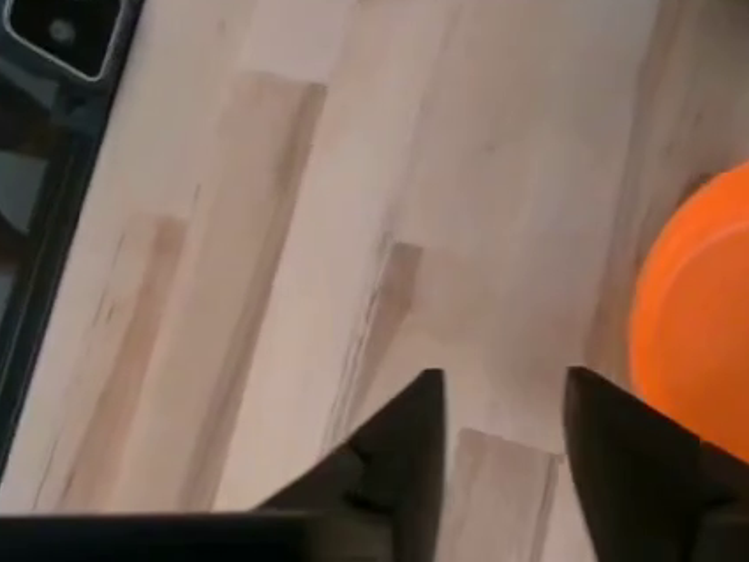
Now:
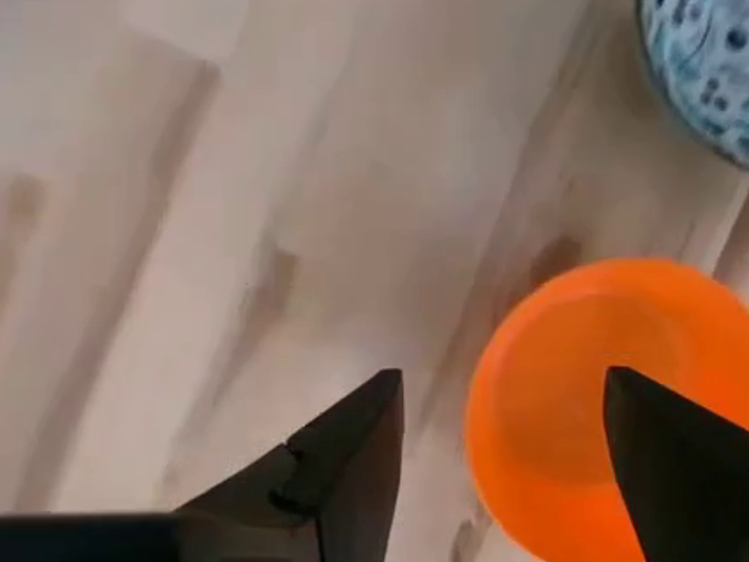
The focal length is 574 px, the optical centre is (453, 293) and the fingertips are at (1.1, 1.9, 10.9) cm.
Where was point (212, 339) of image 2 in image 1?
[343, 344]
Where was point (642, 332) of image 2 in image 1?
out of view
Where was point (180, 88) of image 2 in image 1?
[290, 111]
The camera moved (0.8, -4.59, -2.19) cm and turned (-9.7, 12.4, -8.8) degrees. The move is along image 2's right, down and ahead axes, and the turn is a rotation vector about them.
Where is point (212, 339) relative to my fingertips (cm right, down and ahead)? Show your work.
Match in image 1: (343, 344)
Lens distortion: small
Without the rotation = (343, 344) rotated by (9.7, -12.4, 8.8) degrees = (207, 218)
Shift in y = 218 − 339 = -121 px
Pixels from centre = 218 − 293 = -75 px
Depth = (focal length × move down − pixels from centre × move ahead) / shift = (574 × (-4.59) − (-75) × (-2.19)) / (-121) = (-2634.66 − 164.25) / (-121) = -2798.91 / (-121) = 23.1 cm
Right of the camera = (x − centre x) × depth / focal length = (212 − 453) × 23.1 / 574 = -9.7 cm
Down from the camera = (y − centre y) × depth / focal length = (339 − 293) × 23.1 / 574 = 1.9 cm
Offset = (right, down, depth) − fingertips = (-9.7, 1.9, 23.1) − (1.1, 1.9, 10.9) = (-10.8, 0.0, 12.2) cm
Would closing now pinch that exact spot? no
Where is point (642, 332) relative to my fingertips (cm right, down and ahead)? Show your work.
Match in image 1: out of view, so can't triangulate
Depth ≈ 24.5 cm
Right of the camera = (x − centre x) × depth / focal length = (642 − 453) × 24.5 / 574 = 8.1 cm
Down from the camera = (y − centre y) × depth / focal length = (332 − 293) × 24.5 / 574 = 1.7 cm
Offset = (right, down, depth) − fingertips = (8.1, 1.7, 24.5) − (1.1, 1.9, 10.9) = (7.0, -0.2, 13.6) cm
Would closing now pinch that exact spot? no
